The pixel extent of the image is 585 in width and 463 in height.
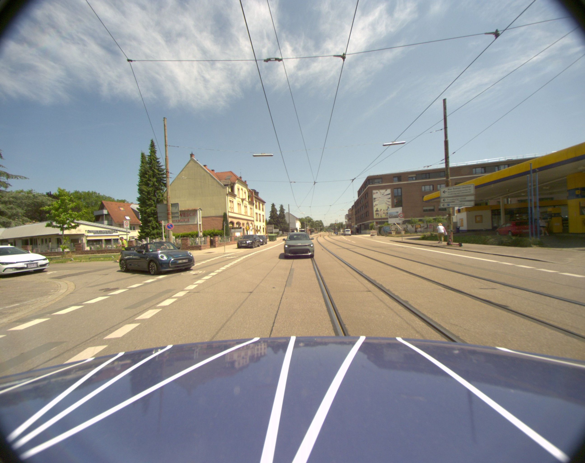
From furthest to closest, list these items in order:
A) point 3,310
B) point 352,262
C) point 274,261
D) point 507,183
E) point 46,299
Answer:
point 507,183 → point 274,261 → point 352,262 → point 46,299 → point 3,310

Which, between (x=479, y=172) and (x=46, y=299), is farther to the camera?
(x=479, y=172)

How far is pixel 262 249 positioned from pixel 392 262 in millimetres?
16499

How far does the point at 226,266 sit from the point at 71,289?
5682 mm

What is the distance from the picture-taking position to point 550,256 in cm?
929

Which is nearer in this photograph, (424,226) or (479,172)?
(424,226)

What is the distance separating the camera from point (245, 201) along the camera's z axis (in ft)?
153

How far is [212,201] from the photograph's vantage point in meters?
37.3

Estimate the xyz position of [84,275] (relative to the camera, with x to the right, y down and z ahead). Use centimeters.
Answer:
(-995, 200, 977)

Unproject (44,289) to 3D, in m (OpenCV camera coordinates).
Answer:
(-8.81, 1.97, 7.26)

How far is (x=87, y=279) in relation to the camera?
8.98 meters

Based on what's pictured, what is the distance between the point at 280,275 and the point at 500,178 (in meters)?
19.6

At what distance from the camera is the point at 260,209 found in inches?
2309

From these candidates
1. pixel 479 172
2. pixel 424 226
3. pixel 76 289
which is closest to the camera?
pixel 76 289

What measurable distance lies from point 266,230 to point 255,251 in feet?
145

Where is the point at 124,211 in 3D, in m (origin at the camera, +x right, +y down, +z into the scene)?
(-44.19, -5.84, 53.51)

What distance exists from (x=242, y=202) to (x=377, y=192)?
131 feet

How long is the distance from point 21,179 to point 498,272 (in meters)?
81.5

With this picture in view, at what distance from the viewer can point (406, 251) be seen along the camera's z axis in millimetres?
13958

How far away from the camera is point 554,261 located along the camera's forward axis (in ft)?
27.9

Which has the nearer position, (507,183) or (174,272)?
(174,272)

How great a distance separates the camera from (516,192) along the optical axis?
80.0ft

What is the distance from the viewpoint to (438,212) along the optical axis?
186 ft
